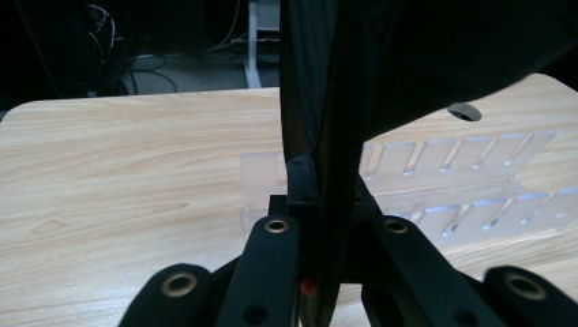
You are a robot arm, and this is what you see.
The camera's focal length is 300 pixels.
The z-distance from the camera to the rack at pixel (464, 184) is 0.302 metres.
Of the surface at (82, 83) and the surface at (166, 109), the one nearer the lens is the surface at (166, 109).
The distance between the lens and the surface at (237, 38) is 1.717 metres.
From the lens, the surface at (78, 138) is about 0.296 metres away.
The camera is separated from the surface at (195, 115) by 0.340 metres.
In this photo, of the surface at (175, 18) and the surface at (4, 206), the one closer to the camera is the surface at (4, 206).
